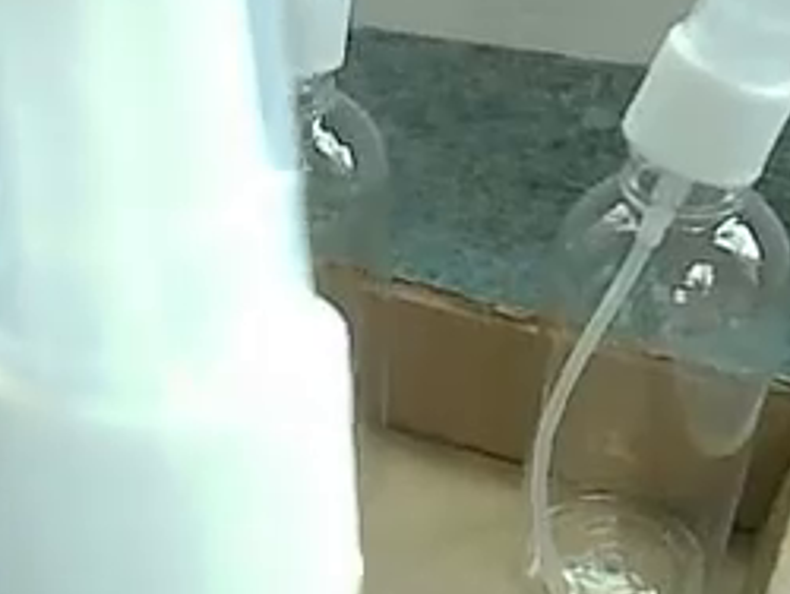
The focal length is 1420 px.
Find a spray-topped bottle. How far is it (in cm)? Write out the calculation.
Location: (671, 273)
Edges: (567, 224), (789, 273)
Span in the image = sqrt((789 - 567)^2 + (273 - 224)^2) = 227 px
Physical span: about 3.8 cm
Depth = focal length * physical span / span in the image = 1420 * 3.8 / 227 = 23.8 cm
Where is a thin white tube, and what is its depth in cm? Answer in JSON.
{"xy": [671, 194], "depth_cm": 22.9}
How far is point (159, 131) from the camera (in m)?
0.077
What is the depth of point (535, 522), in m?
0.288
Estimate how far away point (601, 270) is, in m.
0.246
